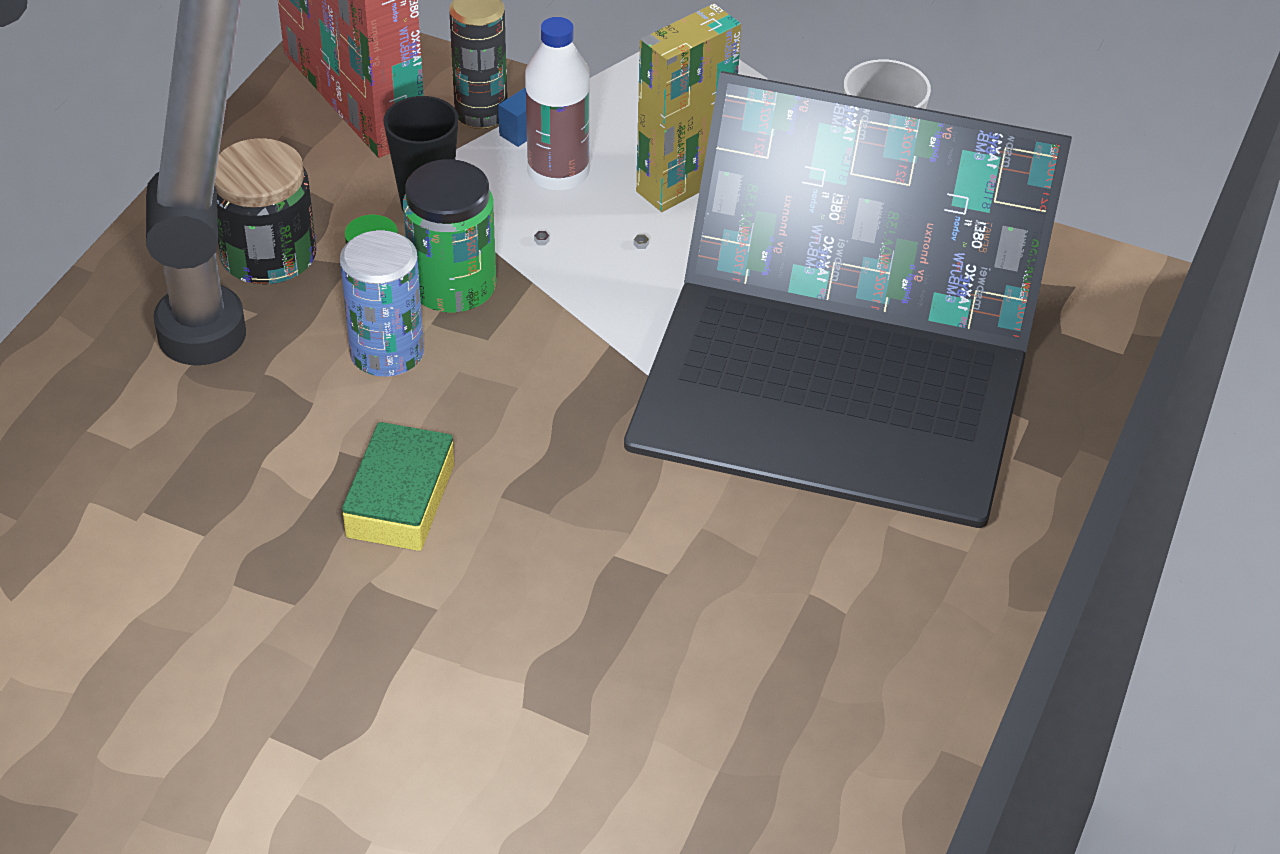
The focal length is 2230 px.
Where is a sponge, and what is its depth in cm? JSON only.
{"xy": [398, 486], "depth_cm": 183.9}
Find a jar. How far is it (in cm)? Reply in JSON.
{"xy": [451, 234], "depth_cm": 195.8}
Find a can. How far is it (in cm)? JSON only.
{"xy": [478, 60], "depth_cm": 214.9}
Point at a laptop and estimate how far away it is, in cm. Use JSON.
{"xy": [855, 299], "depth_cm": 202.1}
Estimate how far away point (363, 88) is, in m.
2.139
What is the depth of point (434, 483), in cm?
184.3
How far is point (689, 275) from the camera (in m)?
2.049
